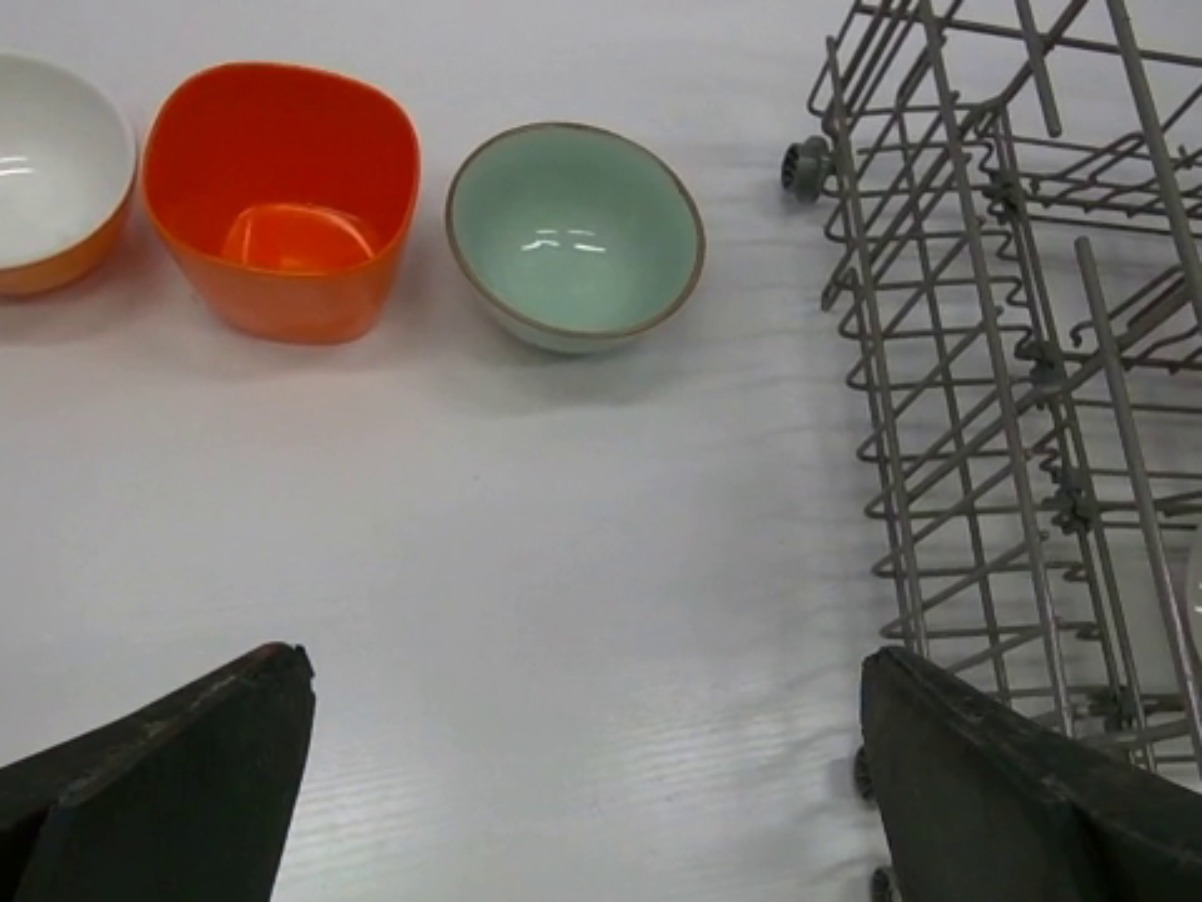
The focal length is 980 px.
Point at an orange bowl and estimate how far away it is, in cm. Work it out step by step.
Position in the image: (279, 166)
Endpoints: (239, 327), (309, 69)
Size in pixels = √((309 - 239)² + (327 - 69)²) = 267 px
Physical size ≈ 11.9 cm
Distance from the camera = focal length × physical size / size in pixels = 980 × 11.9 / 267 = 43.7 cm
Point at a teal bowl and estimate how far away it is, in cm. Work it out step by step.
Position in the image: (574, 229)
Endpoints: (479, 293), (669, 171)
Size in pixels = √((669 - 479)² + (293 - 171)²) = 226 px
Physical size ≈ 10.9 cm
Distance from the camera = focal length × physical size / size in pixels = 980 × 10.9 / 226 = 47.3 cm
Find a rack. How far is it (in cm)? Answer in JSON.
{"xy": [1125, 226], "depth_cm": 55.6}
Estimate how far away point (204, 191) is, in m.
0.442
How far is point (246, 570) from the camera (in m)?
0.418
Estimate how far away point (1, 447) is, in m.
0.415
